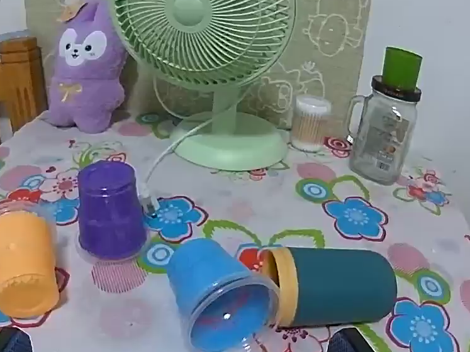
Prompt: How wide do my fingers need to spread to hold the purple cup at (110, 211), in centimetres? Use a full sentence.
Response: From the image, the width of the purple cup at (110, 211) is estimated at 5.8 centimetres.

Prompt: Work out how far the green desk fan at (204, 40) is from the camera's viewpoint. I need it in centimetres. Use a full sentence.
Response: Seen from the camera, the green desk fan at (204, 40) lies at a depth of 38.7 centimetres.

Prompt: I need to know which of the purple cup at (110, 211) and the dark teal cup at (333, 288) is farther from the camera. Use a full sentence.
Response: For the purple cup at (110, 211) versus the dark teal cup at (333, 288), the deeper object is the purple cup.

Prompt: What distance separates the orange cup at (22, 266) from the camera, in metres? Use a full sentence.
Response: The distance between the lens and the orange cup at (22, 266) is 0.289 metres.

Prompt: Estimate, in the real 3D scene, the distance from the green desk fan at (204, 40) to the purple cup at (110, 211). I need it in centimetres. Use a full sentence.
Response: Going straight from the green desk fan at (204, 40) to the purple cup at (110, 211) covers 21.4 centimetres.

